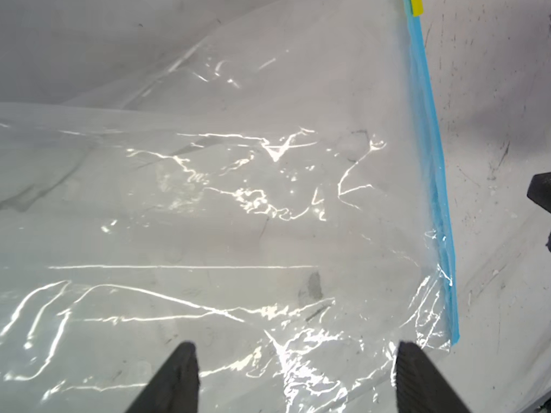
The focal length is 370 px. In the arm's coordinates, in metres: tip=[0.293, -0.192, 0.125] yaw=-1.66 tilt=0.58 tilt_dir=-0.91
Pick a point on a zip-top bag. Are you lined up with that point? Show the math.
Zip-top bag: at (185, 201)
Where the gripper would land: (208, 245)
Error right in the picture ≈ -0.011 m
Error up in the picture ≈ 0.023 m
Picture right, in the arm's axes = (cos(yaw), sin(yaw)) = (cos(-1.66), sin(-1.66)) = (-0.089, -0.996)
Picture up, in the arm's axes = (-sin(yaw), cos(yaw)) = (0.996, -0.089)
Move = error right × picture right + error up × picture up = -0.011 × (-0.089, -0.996) + 0.023 × (0.996, -0.089) = (0.024, 0.009) m
Target = tip + move = (0.293, -0.192) + (0.024, 0.009) = (0.317, -0.183) m
Distance to move = √(0.024² + 0.009²) = 0.026 m
Lined up (within 0.02 m)? 0.026 ≥ 0.02, so no
